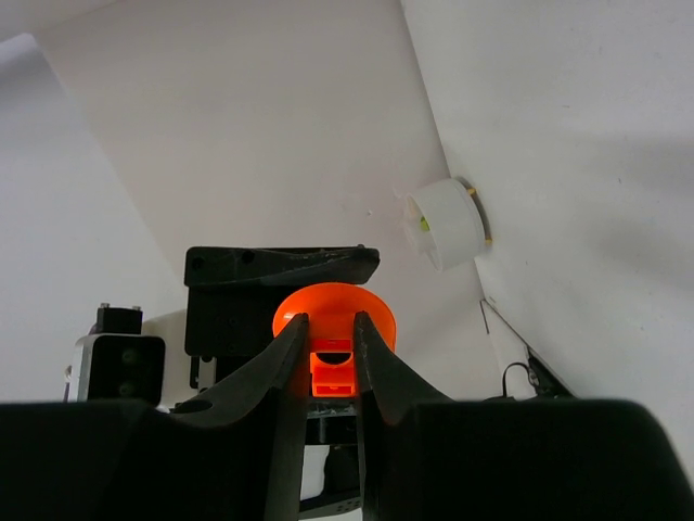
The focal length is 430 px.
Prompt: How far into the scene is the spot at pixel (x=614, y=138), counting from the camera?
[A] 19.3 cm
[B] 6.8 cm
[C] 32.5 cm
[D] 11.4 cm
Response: [C] 32.5 cm

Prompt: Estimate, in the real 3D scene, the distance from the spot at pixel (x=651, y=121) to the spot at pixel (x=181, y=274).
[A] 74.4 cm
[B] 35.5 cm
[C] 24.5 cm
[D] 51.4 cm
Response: [A] 74.4 cm

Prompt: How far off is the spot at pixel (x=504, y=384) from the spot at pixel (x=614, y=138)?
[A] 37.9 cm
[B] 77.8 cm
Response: [B] 77.8 cm

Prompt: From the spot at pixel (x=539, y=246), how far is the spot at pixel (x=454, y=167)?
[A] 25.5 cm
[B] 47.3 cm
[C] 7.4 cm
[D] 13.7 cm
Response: [A] 25.5 cm

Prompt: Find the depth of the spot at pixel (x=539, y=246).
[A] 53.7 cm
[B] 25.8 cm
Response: [A] 53.7 cm

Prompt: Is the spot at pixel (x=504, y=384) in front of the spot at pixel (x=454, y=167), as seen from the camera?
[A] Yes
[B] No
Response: [B] No

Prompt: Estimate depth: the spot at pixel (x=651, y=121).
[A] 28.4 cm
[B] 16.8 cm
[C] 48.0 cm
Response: [A] 28.4 cm

